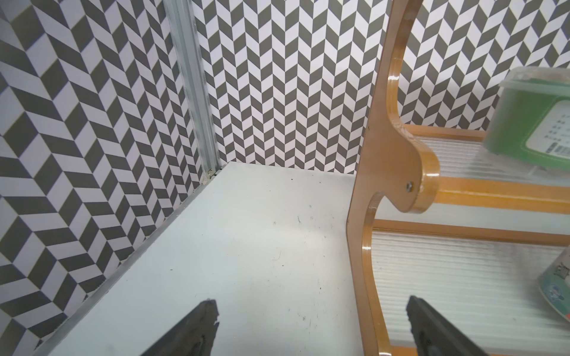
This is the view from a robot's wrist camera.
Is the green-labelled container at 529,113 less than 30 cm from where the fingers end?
yes

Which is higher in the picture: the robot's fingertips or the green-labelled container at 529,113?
the green-labelled container at 529,113

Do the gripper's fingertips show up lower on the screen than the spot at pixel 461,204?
yes

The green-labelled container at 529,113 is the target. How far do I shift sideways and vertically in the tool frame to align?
right by 16.7 cm, then up by 7.0 cm

